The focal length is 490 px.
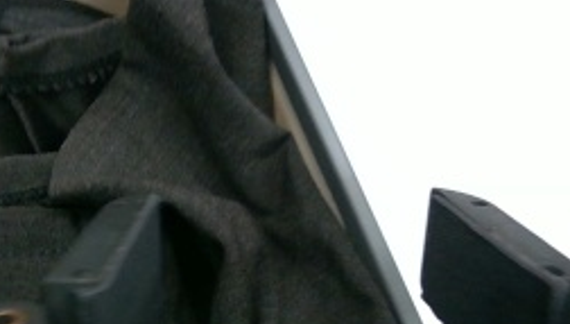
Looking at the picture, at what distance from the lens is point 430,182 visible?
0.765ft

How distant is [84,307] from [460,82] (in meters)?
0.23

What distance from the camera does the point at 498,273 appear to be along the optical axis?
0.08m

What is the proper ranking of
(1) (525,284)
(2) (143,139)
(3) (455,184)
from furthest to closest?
(3) (455,184), (2) (143,139), (1) (525,284)

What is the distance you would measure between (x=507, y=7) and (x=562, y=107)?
6.2 cm

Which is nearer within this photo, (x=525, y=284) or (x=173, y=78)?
(x=525, y=284)

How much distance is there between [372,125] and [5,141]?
0.519ft

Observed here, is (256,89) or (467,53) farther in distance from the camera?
(467,53)

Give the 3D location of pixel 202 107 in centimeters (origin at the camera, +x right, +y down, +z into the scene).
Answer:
(-2.2, -1.4, 12.8)

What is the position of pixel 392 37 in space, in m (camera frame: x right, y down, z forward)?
(0.055, -0.064, 0.260)

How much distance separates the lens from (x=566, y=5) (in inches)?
11.23

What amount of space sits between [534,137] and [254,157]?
0.18 meters

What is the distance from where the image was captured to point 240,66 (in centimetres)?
13.4

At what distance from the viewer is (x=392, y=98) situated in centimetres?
24.7

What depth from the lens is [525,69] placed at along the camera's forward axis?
265 mm

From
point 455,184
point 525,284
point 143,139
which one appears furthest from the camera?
point 455,184

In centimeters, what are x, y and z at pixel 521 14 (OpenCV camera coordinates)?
(12.7, -7.9, 27.8)

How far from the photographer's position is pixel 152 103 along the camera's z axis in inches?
5.18

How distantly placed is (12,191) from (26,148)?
19 mm

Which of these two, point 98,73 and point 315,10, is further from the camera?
point 315,10

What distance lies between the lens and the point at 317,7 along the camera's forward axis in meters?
0.26

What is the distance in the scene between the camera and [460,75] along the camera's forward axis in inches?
10.14

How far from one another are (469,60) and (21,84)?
0.21 m
